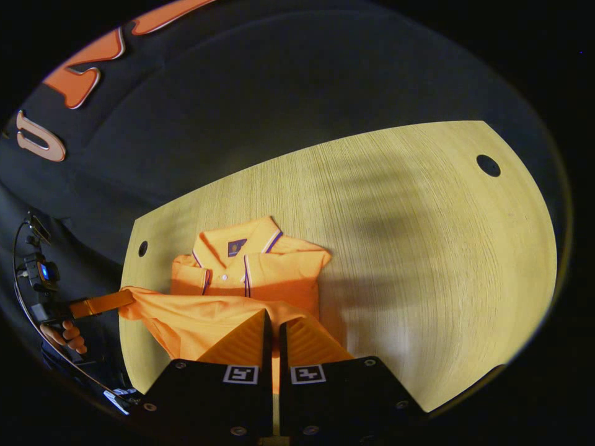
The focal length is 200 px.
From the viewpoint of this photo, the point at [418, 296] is 0.19 m away.
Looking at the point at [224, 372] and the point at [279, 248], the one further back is the point at [279, 248].
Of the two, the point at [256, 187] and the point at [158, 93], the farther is the point at [256, 187].
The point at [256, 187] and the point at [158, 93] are 0.27 m apart.
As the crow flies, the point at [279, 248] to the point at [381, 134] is 0.30 m.
